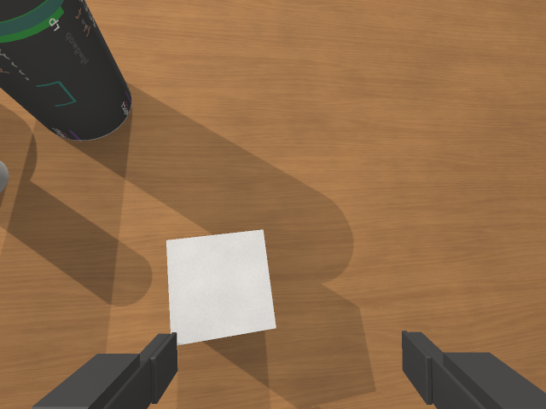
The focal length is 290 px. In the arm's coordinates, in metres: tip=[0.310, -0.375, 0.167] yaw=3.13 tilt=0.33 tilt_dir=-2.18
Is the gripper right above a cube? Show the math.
Cube: pixel (218, 286)
Where the gripper would land: (268, 329)
Offset right in the image ≈ -0.034 m
Offset up in the image ≈ 0.030 m
Image right, in the arm's axes = (cos(yaw), sin(yaw)) = (cos(3.13), sin(3.13)) = (-1.000, 0.012)
Image up, in the arm's axes = (-sin(yaw), cos(yaw)) = (-0.012, -1.000)
Move = offset right * image right + offset up * image up = -0.034 * (-1.000, 0.012) + 0.030 * (-0.012, -1.000) = (0.034, -0.030) m
Goal = tip + move = (0.310, -0.375) + (0.034, -0.030) = (0.344, -0.405) m
Distance to move = sqrt(0.034^2 + (-0.030)^2) = 0.045 m
Lined up (within 0.02 m)? 0.045 >= 0.02, so no
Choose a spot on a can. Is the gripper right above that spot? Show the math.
Can: pixel (61, 68)
Where the gripper would land: (268, 329)
Offset right in the image ≈ -0.120 m
Offset up in the image ≈ 0.143 m
Image right, in the arm's axes = (cos(yaw), sin(yaw)) = (cos(3.13), sin(3.13)) = (-1.000, 0.012)
Image up, in the arm's axes = (-sin(yaw), cos(yaw)) = (-0.012, -1.000)
Move = offset right * image right + offset up * image up = -0.120 * (-1.000, 0.012) + 0.143 * (-0.012, -1.000) = (0.118, -0.144) m
Goal = tip + move = (0.310, -0.375) + (0.118, -0.144) = (0.428, -0.519) m
Distance to move = sqrt(0.118^2 + (-0.144)^2) = 0.186 m
Lined up (within 0.02 m)? 0.186 >= 0.02, so no
